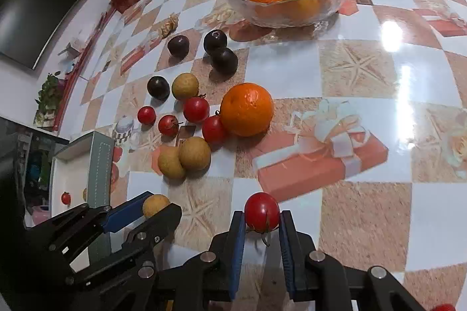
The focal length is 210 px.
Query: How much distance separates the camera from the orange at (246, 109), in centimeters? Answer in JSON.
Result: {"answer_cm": 12.9}
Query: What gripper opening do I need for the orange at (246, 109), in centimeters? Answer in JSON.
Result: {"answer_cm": 3.7}
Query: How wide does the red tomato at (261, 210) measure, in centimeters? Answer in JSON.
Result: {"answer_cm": 2.0}
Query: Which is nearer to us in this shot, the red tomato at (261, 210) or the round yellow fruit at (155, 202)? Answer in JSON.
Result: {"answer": "red tomato"}
